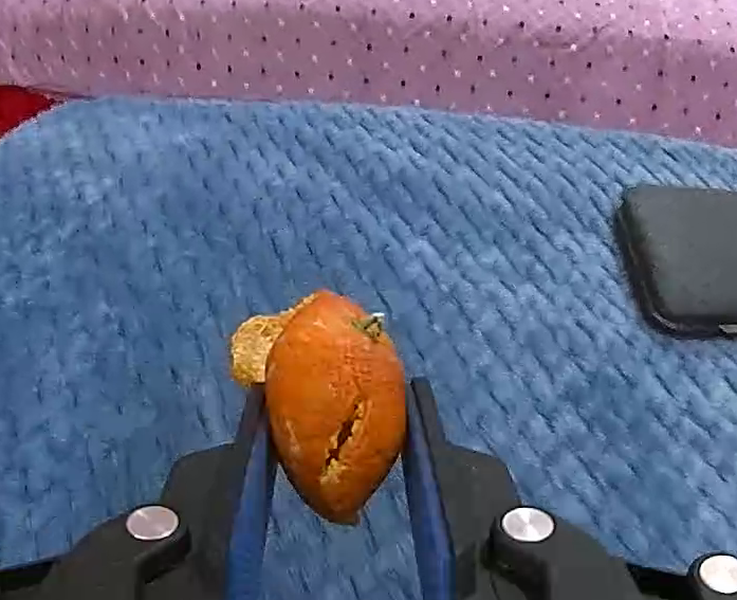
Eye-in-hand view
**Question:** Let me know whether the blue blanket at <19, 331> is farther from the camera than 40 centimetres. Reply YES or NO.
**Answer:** NO

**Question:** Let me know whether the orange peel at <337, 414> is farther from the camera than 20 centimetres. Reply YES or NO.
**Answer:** NO

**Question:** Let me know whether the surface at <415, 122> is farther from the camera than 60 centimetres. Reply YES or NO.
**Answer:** NO

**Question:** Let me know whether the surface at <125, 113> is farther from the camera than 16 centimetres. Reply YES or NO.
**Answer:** YES

